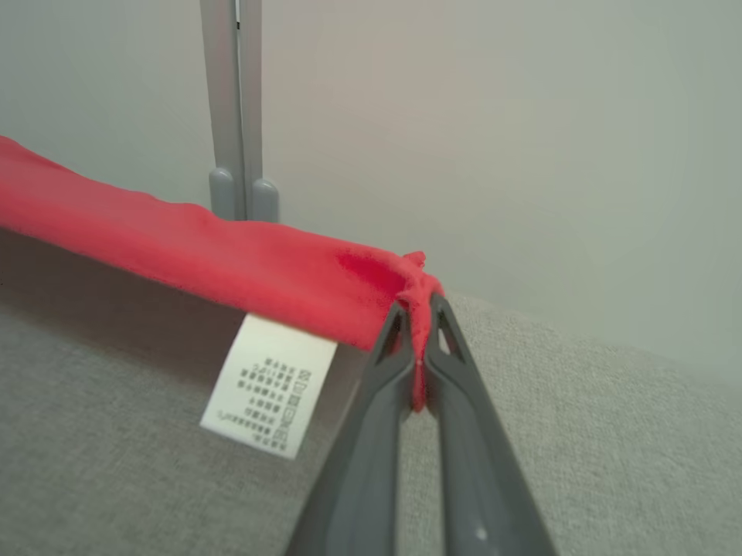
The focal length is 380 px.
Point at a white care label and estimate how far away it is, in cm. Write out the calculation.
Pixel: (273, 371)
Endpoints: (246, 444), (289, 327)
Size in the image = √((289 − 246)² + (444 − 327)²) = 125 px
True size ≈ 3.3 cm
Depth = focal length × true size ÷ size in the image = 380 × 3.3 ÷ 125 = 10.0 cm
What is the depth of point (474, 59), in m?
0.429
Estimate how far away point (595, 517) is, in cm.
16.9
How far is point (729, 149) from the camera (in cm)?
43.7
